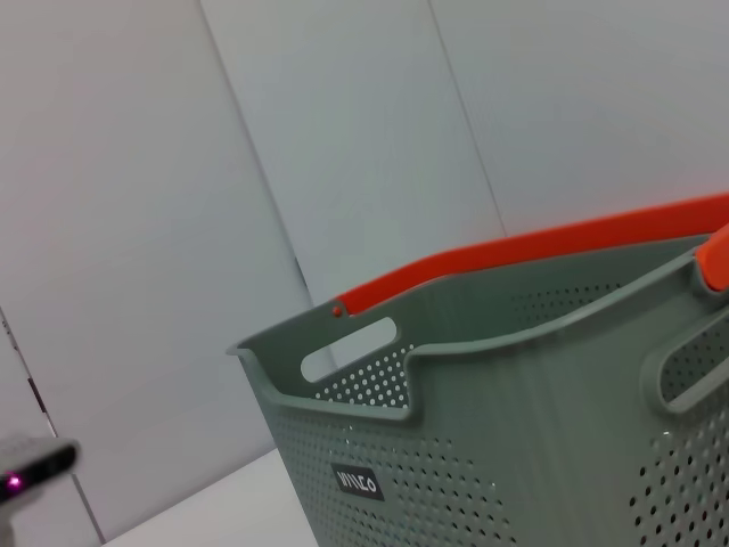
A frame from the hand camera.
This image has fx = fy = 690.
Operator: Taking depth into account, what's the distance between pixel column 199, row 311 and pixel column 481, row 231? Tell me briefly.
Robot: Approximately 42.6 cm.
Operator: Pixel column 215, row 336 — depth? Tell me briefly.
Robot: Depth: 92.6 cm.
Operator: Tell me how far into the scene pixel column 246, row 447 sits, measured from the camera. Tell me briefly.
Robot: 93.3 cm, roughly.
Operator: Pixel column 199, row 311 — depth? Answer in a sentence.
Robot: The camera is 91.8 cm from pixel column 199, row 311.
Operator: Pixel column 538, row 464 is it farther from camera than pixel column 481, row 231? (Y/N)
Robot: N
